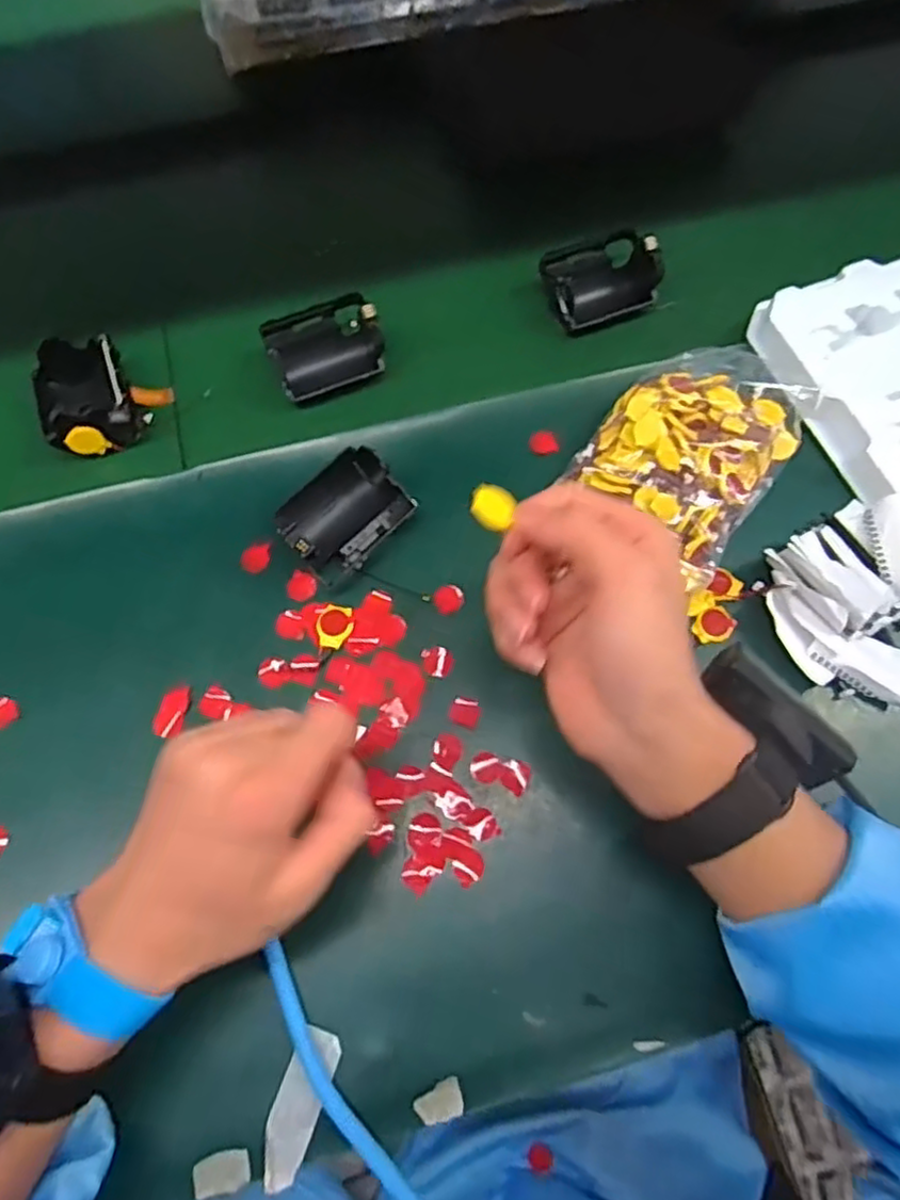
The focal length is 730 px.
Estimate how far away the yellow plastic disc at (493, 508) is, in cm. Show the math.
Edges: (470, 502), (515, 514)
True size ≈ 2.0 cm
Size in the image = sqrt((515 - 470)^2 + (514 - 502)^2) = 47 px
Depth = focal length * true size / size in the image = 730 * 2.0 / 47 = 31.1 cm
